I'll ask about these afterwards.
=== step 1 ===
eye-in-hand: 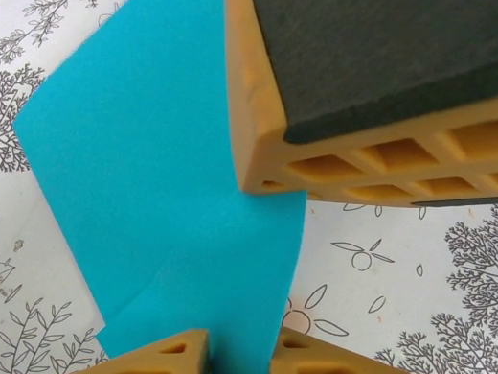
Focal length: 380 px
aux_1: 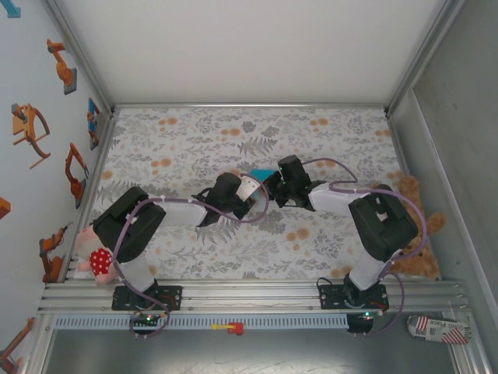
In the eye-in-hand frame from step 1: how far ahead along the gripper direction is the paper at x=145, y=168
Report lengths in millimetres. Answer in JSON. {"value_mm": 61}
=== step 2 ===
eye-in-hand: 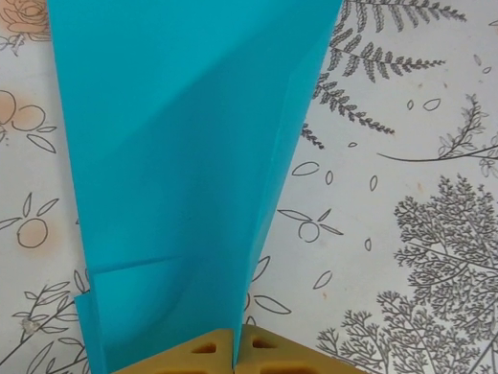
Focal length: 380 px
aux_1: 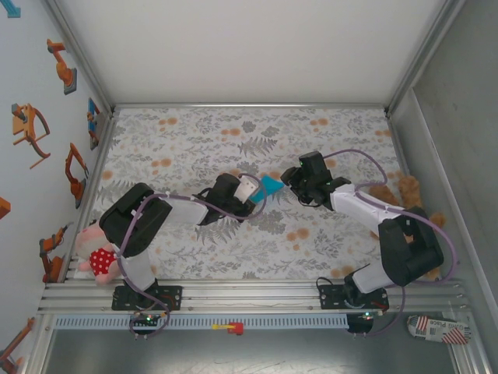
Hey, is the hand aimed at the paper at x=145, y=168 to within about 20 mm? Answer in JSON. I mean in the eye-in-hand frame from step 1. {"value": false}
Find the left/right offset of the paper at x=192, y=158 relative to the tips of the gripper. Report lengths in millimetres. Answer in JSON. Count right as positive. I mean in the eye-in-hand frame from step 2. {"right_mm": -12}
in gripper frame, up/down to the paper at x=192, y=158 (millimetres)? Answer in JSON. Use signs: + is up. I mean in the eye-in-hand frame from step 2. {"up_mm": 37}
